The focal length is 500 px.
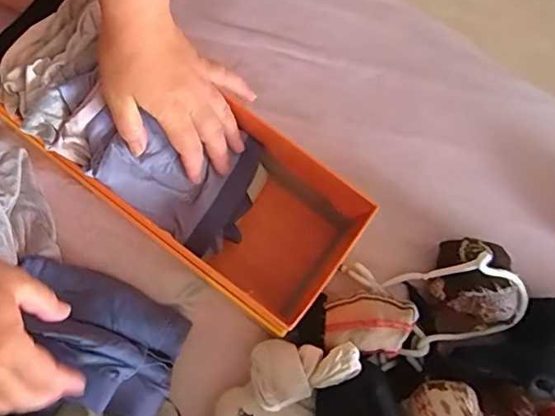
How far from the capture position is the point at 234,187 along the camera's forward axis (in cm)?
48.6

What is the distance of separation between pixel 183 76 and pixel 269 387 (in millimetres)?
274

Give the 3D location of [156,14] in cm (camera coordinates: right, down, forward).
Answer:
(-9.1, -14.6, 36.4)

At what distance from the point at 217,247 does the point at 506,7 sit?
0.996 meters

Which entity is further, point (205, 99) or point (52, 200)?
point (52, 200)

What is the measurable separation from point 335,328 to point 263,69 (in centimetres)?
27.9

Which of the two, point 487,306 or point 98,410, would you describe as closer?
point 98,410

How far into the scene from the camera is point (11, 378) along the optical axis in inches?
13.17

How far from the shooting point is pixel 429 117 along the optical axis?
58.8 cm

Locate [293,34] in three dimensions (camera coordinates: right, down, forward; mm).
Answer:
(15, -196, 573)

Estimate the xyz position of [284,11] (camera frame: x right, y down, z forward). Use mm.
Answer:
(5, -226, 580)

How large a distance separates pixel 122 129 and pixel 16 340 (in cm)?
18.3

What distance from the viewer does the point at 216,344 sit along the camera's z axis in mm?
502

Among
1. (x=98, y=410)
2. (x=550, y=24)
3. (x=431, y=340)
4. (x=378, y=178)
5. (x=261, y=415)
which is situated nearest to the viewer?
(x=98, y=410)

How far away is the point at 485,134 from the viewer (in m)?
0.592

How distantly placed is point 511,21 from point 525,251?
30.91 inches

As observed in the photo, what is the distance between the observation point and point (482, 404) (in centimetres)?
48.0

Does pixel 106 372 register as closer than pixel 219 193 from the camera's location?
Yes

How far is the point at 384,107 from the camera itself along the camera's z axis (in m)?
0.583

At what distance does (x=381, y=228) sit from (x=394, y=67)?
18.8cm

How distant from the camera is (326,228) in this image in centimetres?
52.4

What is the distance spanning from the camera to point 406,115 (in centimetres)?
58.5

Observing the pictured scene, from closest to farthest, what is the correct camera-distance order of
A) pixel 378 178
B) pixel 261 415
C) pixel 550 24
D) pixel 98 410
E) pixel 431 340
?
pixel 98 410 < pixel 261 415 < pixel 431 340 < pixel 378 178 < pixel 550 24
